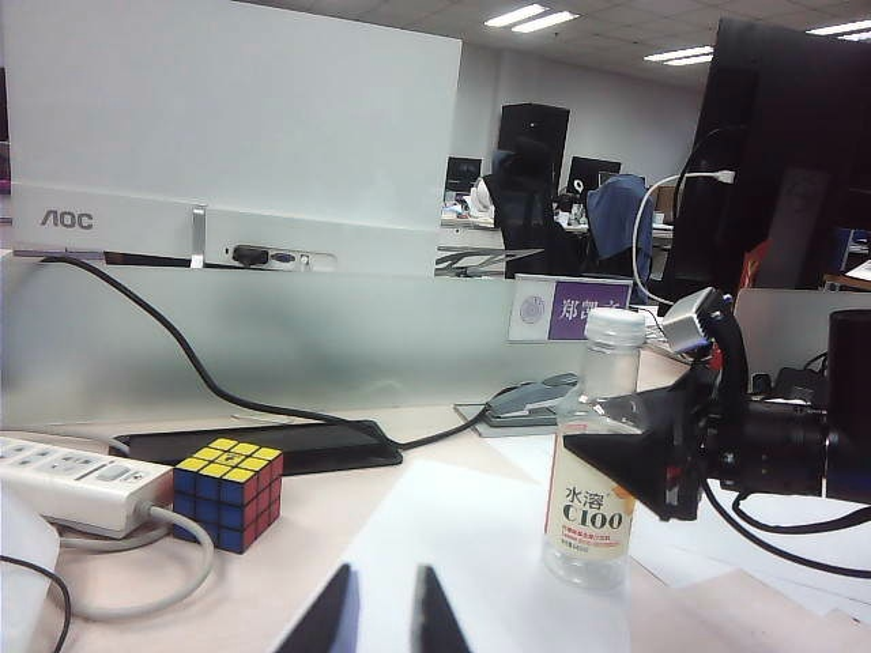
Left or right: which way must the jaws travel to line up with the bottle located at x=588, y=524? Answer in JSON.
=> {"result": "right"}
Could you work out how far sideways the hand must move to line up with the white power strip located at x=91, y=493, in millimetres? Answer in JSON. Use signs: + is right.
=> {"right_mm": -242}
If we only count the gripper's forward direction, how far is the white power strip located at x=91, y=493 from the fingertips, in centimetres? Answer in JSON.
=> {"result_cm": 25.7}
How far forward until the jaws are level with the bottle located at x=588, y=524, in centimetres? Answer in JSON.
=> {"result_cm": 25.3}
